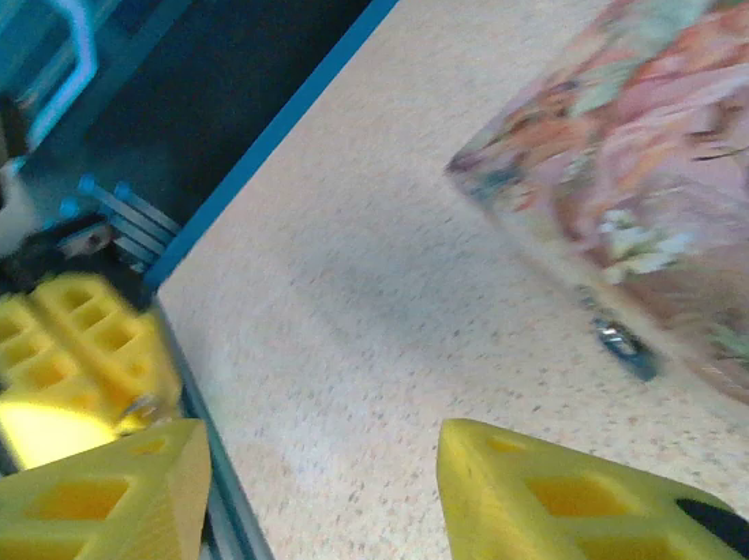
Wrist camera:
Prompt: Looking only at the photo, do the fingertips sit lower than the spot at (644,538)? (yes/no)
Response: No

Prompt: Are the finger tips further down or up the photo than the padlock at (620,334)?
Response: Down

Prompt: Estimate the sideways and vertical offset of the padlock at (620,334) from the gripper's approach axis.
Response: Right 13.3 cm, then down 6.6 cm

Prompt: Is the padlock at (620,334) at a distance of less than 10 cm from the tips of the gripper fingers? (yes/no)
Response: No

